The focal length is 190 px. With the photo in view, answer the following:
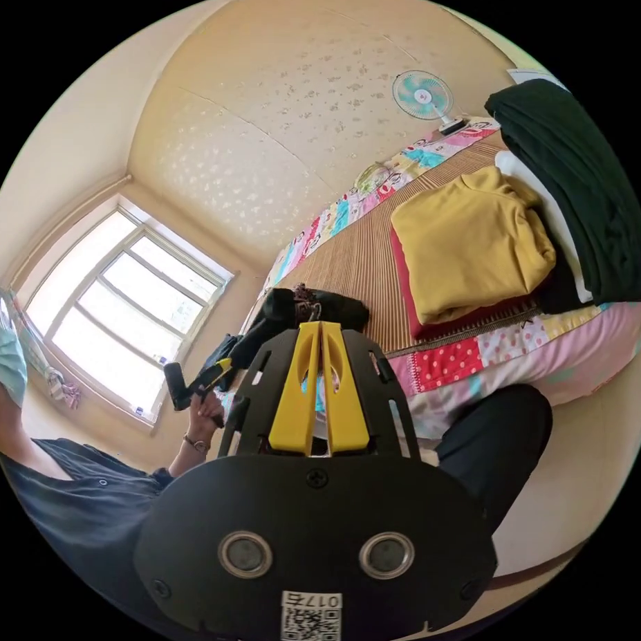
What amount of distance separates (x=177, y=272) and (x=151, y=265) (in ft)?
1.05

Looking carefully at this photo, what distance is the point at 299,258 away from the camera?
135.2 centimetres

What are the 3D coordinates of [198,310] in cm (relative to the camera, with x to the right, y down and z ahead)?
(-131.8, -12.3, 185.4)

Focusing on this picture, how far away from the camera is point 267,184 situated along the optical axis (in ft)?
4.93

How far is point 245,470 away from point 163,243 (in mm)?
2676

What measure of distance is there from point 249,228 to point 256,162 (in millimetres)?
726

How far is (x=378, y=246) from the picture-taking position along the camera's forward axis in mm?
603

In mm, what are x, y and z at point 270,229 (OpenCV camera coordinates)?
(-524, -964, 1877)

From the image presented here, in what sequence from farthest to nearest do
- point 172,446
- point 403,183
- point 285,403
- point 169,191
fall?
point 169,191 → point 172,446 → point 403,183 → point 285,403

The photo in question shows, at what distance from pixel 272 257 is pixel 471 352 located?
2225mm

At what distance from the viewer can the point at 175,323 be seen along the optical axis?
1.63 m

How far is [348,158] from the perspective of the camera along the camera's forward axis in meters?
1.22

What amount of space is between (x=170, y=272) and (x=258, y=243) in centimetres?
108.0

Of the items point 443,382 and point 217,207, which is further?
point 217,207

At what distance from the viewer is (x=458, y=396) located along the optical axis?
8.49 inches

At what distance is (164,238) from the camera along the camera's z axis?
1.74 m

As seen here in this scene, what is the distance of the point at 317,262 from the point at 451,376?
844mm

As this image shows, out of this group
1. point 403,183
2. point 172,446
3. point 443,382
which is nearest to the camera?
point 443,382

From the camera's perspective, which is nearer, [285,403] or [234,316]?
[285,403]

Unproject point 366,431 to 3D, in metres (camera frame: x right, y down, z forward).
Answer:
(0.017, 0.039, 0.061)

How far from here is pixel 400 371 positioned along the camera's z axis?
0.30 meters

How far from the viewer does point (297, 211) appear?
1678 mm
